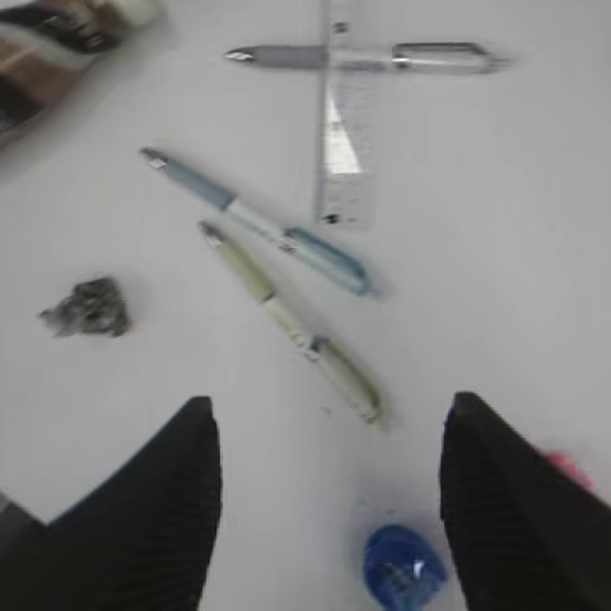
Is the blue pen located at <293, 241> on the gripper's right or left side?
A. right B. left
B. left
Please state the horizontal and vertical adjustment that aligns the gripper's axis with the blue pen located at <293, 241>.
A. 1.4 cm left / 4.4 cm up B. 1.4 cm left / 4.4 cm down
B. 1.4 cm left / 4.4 cm down
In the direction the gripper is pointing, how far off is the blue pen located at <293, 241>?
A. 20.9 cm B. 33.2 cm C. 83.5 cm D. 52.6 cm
A. 20.9 cm
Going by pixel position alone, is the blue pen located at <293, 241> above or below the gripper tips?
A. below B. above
B. above
